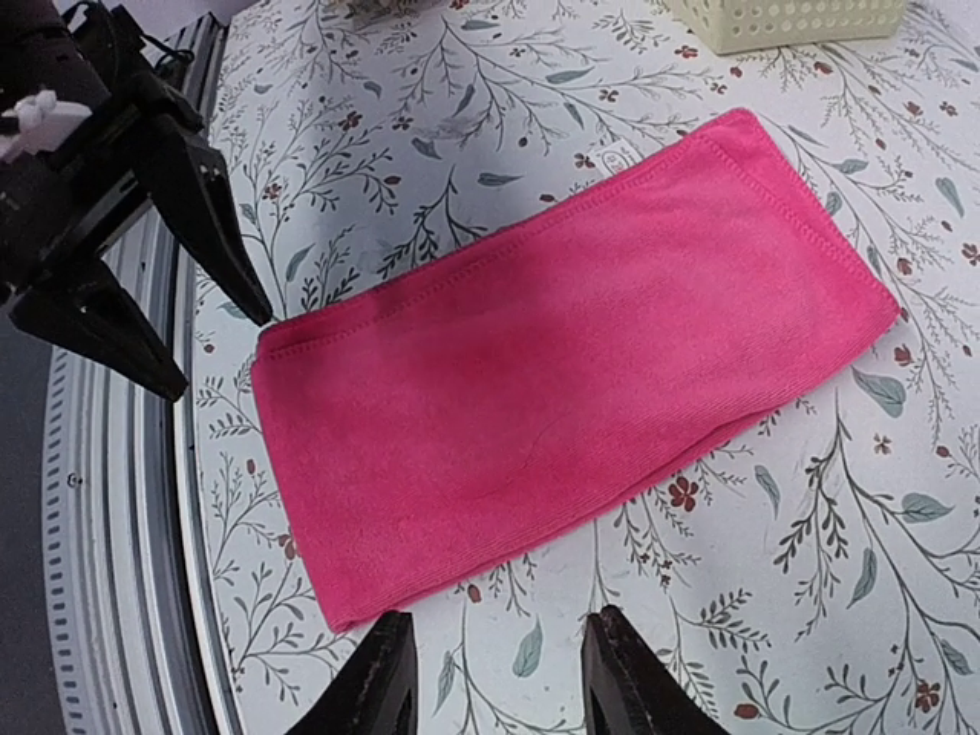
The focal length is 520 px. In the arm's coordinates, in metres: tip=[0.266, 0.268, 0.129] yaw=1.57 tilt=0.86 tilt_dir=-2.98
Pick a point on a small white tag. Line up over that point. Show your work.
Small white tag: at (617, 156)
Spot straight below the gripper: (554, 598)
Error right in the image ~ 0.053 m
Error up in the image ~ 0.231 m
Image right, in the arm's axes = (cos(yaw), sin(yaw)) = (cos(1.57), sin(1.57)) = (0.001, 1.000)
Image up, in the arm's axes = (-sin(yaw), cos(yaw)) = (-1.000, 0.001)
Move = error right * image right + error up * image up = 0.053 * (0.001, 1.000) + 0.231 * (-1.000, 0.001) = (-0.231, 0.053) m
New position = tip + move = (0.266, 0.268) + (-0.231, 0.053) = (0.035, 0.321) m
Length of the move = sqrt((-0.231)**2 + 0.053**2) = 0.237 m
Already lined up (within 0.02 m)? 0.237 >= 0.02, so no
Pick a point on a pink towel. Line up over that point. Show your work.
Pink towel: at (461, 412)
Spot straight below the gripper: (554, 598)
Error right in the image ~ -0.035 m
Error up in the image ~ 0.081 m
Image right, in the arm's axes = (cos(yaw), sin(yaw)) = (cos(1.57), sin(1.57)) = (0.001, 1.000)
Image up, in the arm's axes = (-sin(yaw), cos(yaw)) = (-1.000, 0.001)
Move = error right * image right + error up * image up = -0.035 * (0.001, 1.000) + 0.081 * (-1.000, 0.001) = (-0.081, -0.035) m
New position = tip + move = (0.266, 0.268) + (-0.081, -0.035) = (0.185, 0.233) m
Length of the move = sqrt((-0.081)**2 + (-0.035)**2) = 0.088 m
Already lined up (within 0.02 m)? 0.088 >= 0.02, so no
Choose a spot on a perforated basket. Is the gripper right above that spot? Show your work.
Perforated basket: at (732, 26)
Spot straight below the gripper: (554, 598)
Error right in the image ~ 0.152 m
Error up in the image ~ 0.325 m
Image right, in the arm's axes = (cos(yaw), sin(yaw)) = (cos(1.57), sin(1.57)) = (0.001, 1.000)
Image up, in the arm's axes = (-sin(yaw), cos(yaw)) = (-1.000, 0.001)
Move = error right * image right + error up * image up = 0.152 * (0.001, 1.000) + 0.325 * (-1.000, 0.001) = (-0.325, 0.152) m
New position = tip + move = (0.266, 0.268) + (-0.325, 0.152) = (-0.059, 0.420) m
Length of the move = sqrt((-0.325)**2 + 0.152**2) = 0.359 m
Lined up (within 0.02 m)? 0.359 >= 0.02, so no
